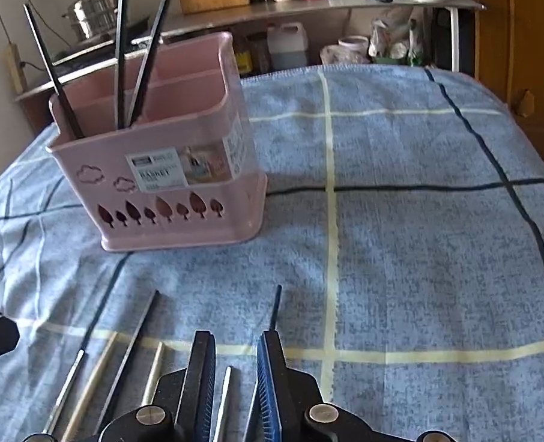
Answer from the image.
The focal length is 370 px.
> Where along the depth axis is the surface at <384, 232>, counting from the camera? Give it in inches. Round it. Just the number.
10
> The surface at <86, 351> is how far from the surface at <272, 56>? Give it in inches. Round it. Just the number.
57
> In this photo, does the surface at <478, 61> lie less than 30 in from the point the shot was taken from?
No
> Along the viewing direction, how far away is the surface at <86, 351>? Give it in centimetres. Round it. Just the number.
22
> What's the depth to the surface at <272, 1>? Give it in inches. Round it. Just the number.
52
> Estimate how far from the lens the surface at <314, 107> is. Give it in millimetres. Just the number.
443
